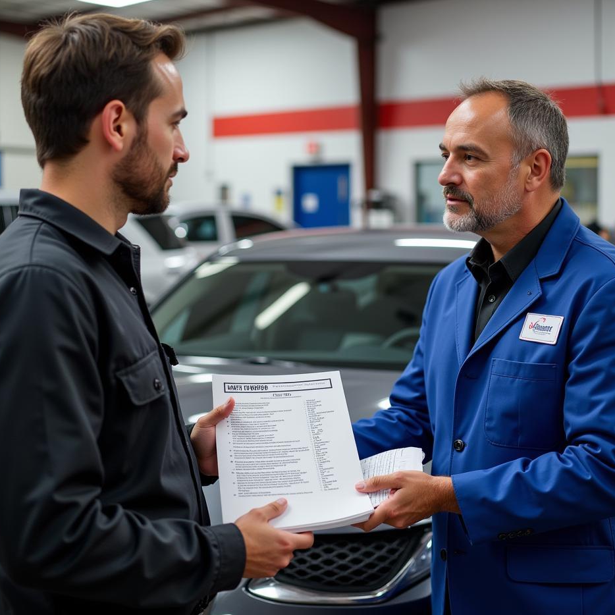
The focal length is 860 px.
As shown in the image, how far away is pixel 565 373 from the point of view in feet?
5.24

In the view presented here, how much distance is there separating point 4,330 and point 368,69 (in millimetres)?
12520

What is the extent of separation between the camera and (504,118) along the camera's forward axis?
175 centimetres

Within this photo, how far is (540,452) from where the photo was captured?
1.62 metres

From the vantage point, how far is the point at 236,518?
56.0 inches

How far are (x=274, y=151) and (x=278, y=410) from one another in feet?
43.7

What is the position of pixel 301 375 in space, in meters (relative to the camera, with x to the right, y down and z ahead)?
(-0.01, 0.13, 1.66)

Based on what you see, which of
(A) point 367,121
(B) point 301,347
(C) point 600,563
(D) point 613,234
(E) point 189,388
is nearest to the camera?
(C) point 600,563

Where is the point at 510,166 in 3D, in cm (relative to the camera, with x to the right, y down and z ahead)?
(41, -29, 174)

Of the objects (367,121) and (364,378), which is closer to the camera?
(364,378)

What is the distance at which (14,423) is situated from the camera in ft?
3.54

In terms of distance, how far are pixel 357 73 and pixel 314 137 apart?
1.41 meters

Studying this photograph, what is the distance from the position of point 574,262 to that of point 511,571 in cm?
60

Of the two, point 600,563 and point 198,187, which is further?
point 198,187

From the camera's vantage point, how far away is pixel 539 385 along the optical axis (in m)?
1.60

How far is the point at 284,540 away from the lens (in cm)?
134

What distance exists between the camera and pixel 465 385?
5.63 feet

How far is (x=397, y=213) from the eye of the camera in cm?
1302

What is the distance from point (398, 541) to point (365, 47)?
11703 millimetres

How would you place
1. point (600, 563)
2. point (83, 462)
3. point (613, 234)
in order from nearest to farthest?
point (83, 462), point (600, 563), point (613, 234)

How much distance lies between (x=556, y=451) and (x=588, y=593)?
27cm

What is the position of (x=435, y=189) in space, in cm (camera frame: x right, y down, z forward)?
(189, -175, 1270)

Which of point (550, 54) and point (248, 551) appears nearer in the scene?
point (248, 551)
